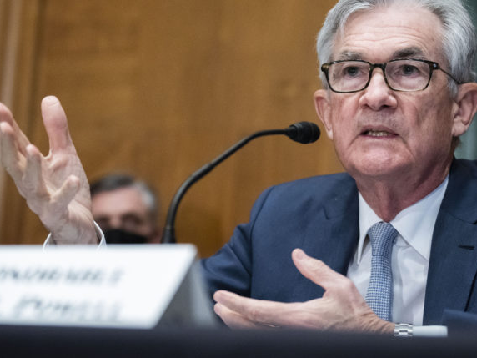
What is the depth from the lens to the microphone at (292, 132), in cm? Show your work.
Edge pixels: (160, 239), (318, 126)
True size across the view ≈ 20.8 cm
Apparent size = √((318 - 160)² + (239 - 126)²) = 194 px
Focal length ≈ 2220 px
Depth = focal length · true size / apparent size = 2220 · 20.8 / 194 = 238.0 cm
